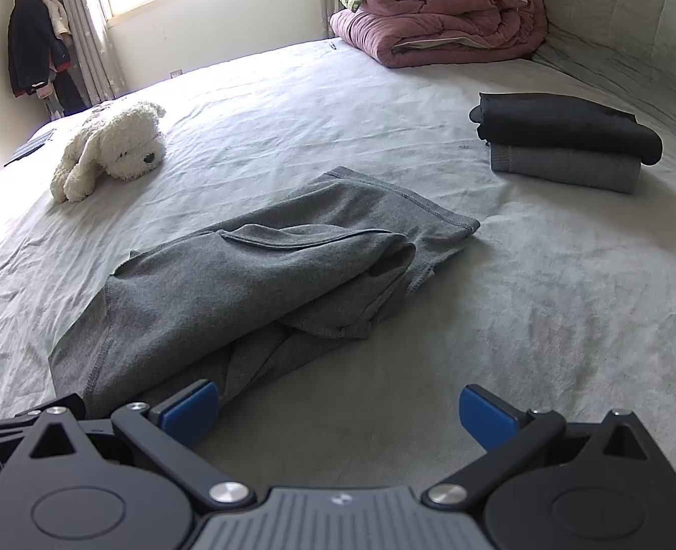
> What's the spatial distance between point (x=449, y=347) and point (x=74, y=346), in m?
Roughly 0.288 meters.
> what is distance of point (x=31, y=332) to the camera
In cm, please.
Roughly 30.4 centimeters.
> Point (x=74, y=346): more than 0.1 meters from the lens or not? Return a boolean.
True
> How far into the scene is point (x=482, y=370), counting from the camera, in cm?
Roughly 22.3 centimeters.
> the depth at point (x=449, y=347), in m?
Roughly 0.240 meters.
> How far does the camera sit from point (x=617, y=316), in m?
Roughly 0.233 meters.
